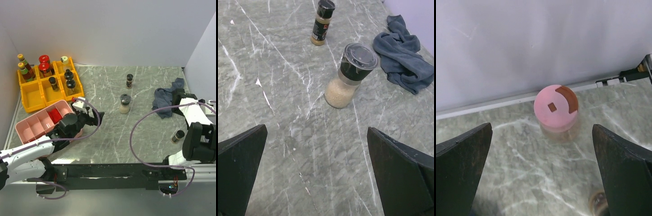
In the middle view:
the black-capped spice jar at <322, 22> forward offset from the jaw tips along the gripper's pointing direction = 347 mm.
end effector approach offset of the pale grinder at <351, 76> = 158 mm.
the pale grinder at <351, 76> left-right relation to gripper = Right.
